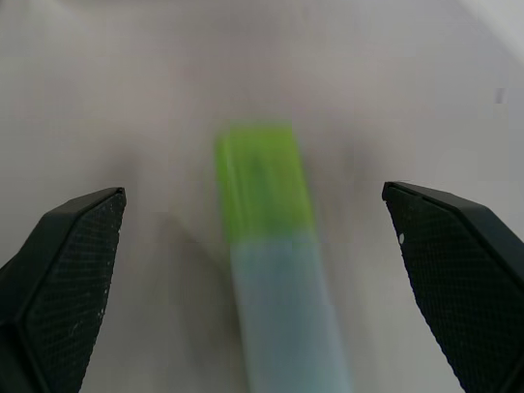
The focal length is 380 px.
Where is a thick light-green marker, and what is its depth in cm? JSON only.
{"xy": [289, 325], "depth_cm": 9.3}
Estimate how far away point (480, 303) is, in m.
0.07
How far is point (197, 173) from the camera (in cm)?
11.5
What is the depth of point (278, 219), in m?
0.10
